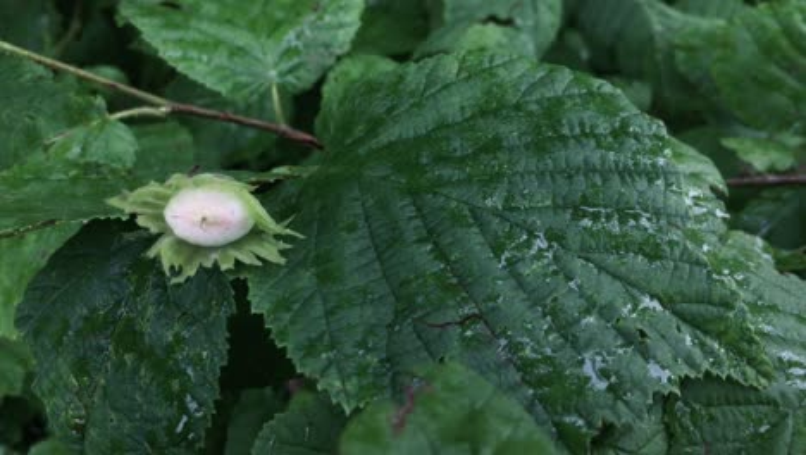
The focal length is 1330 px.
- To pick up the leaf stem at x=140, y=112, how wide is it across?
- About 0.002 m, judging by the image.
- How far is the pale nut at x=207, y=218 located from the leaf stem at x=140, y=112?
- ~0.057 m
